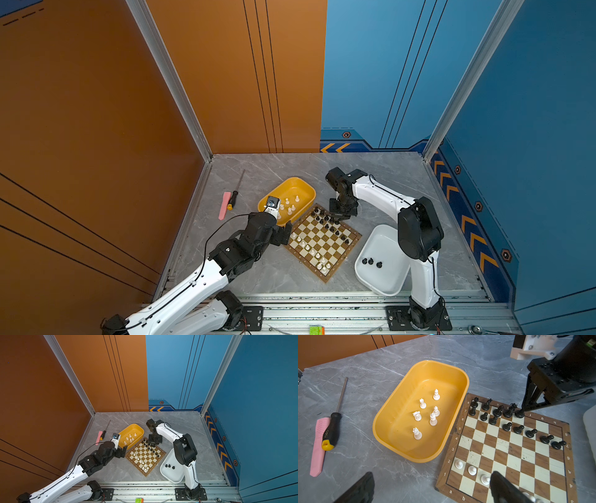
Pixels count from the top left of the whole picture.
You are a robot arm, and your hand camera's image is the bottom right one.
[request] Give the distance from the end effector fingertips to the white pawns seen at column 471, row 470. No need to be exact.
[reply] It's 7 inches.
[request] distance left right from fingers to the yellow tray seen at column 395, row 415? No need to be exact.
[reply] It comes to 4 inches left.
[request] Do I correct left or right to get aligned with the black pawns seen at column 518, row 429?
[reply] From what I can see, right.
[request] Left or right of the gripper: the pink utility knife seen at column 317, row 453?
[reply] I'd say left.
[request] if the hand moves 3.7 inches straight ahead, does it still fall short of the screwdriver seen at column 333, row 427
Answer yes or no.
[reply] Yes
